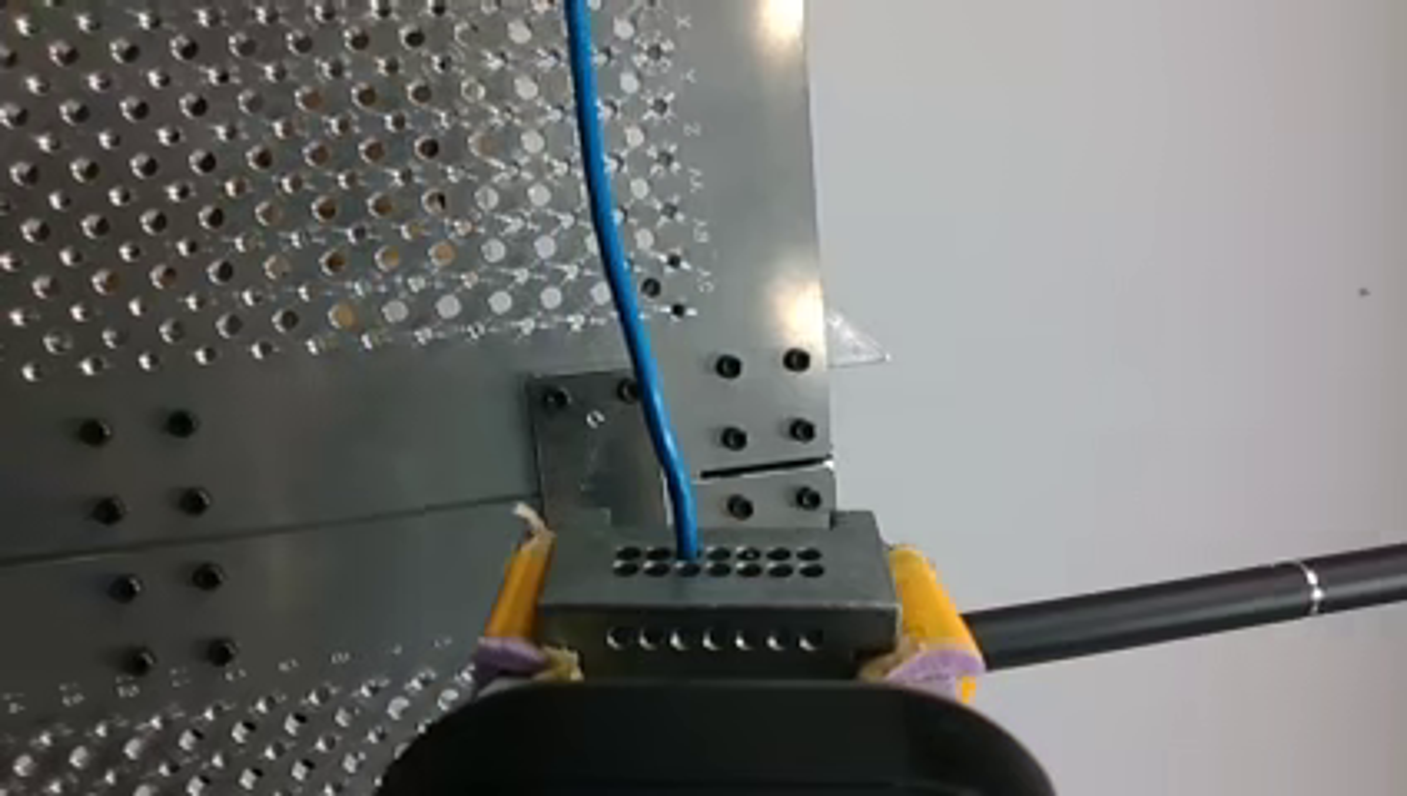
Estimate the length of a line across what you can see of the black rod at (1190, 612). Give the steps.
Actual size ≈ 2.9 cm
Edge pixels: (1185, 577), (1194, 636)
Apparent size = √((1194 - 1185)² + (636 - 577)²) = 60 px
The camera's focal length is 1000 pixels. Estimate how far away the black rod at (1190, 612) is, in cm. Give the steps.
Distance from the camera = focal length × actual size / apparent size = 1000 × 2.9 / 60 = 48.3 cm
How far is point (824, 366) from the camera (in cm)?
42.2
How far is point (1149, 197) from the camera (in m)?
0.456
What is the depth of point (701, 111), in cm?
39.8
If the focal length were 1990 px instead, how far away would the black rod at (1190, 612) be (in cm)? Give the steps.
Distance from the camera = focal length × actual size / apparent size = 1990 × 2.9 / 60 = 96.2 cm
